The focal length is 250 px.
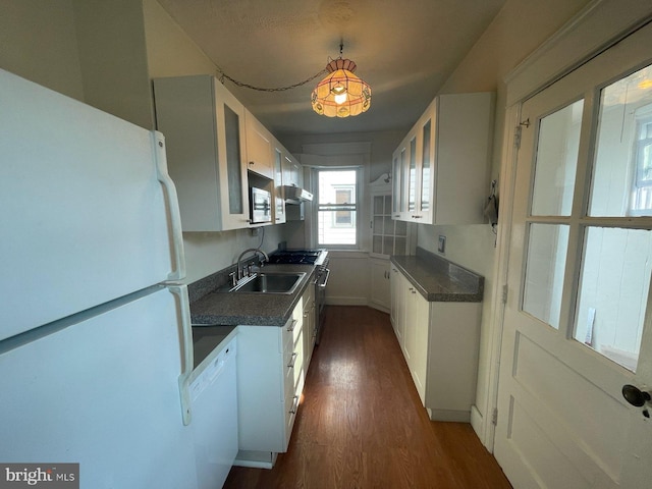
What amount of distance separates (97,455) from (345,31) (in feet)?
7.51

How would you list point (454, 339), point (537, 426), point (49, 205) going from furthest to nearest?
point (454, 339) > point (537, 426) > point (49, 205)

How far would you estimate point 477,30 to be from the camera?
1675mm

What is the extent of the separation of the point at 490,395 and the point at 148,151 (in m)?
2.14

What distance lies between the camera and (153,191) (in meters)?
0.73

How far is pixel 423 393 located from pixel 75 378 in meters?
2.03

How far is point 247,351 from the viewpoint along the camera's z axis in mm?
1422

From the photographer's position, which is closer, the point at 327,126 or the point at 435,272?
the point at 435,272

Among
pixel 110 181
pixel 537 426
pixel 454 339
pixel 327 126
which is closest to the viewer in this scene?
pixel 110 181

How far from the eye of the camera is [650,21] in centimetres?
76

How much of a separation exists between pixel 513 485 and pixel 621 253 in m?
1.36

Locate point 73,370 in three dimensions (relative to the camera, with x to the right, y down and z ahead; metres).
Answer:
(-0.52, 0.26, 0.52)

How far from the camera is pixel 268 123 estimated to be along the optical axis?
3.40 meters

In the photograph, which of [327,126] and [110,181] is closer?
[110,181]

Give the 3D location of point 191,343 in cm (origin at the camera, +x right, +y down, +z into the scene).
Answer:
(-47, 35, 88)

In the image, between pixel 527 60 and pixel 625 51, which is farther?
pixel 527 60

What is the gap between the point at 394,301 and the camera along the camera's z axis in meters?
3.09

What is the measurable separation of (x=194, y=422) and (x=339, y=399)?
133 cm

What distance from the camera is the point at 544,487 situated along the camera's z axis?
1142 millimetres

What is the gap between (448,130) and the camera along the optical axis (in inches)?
66.3

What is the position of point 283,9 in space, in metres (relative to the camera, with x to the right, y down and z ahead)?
(-0.25, -1.39, 1.49)

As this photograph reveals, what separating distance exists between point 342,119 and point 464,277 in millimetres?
2457

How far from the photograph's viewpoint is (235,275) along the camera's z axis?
2.19 m
